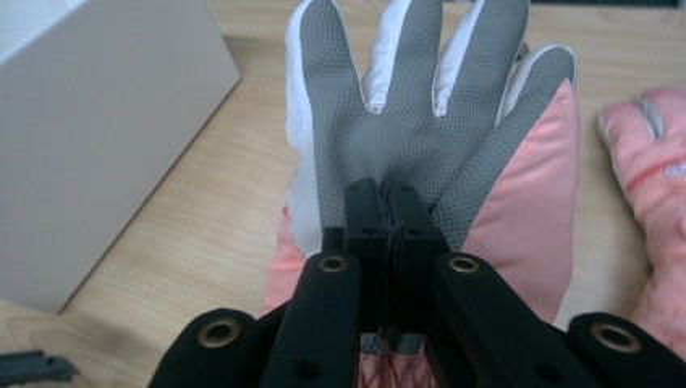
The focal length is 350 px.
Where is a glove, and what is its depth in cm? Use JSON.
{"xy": [458, 125], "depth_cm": 12.7}
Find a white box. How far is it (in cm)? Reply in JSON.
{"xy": [120, 73], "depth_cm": 26.4}
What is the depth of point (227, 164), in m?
0.324
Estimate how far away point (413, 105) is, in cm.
12.9
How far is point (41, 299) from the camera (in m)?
0.249
